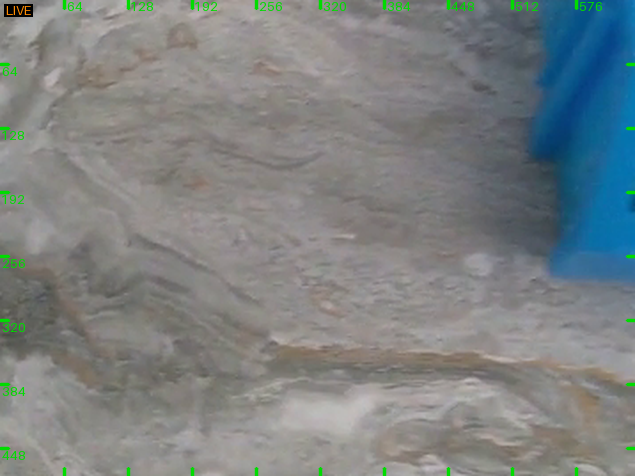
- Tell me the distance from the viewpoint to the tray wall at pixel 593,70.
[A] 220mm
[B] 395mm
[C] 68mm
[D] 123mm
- [A] 220mm
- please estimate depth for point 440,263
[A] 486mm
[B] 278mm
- [B] 278mm
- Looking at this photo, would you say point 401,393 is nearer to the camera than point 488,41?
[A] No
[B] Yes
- [B] Yes
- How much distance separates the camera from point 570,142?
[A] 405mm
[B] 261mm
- [B] 261mm
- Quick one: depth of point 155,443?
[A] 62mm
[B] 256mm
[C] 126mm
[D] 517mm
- [B] 256mm
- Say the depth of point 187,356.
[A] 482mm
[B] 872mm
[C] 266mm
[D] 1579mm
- [C] 266mm
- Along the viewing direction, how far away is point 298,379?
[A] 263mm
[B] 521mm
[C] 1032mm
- [A] 263mm
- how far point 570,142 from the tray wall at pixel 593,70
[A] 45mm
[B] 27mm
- [A] 45mm
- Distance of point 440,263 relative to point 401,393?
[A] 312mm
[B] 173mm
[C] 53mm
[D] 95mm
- [C] 53mm
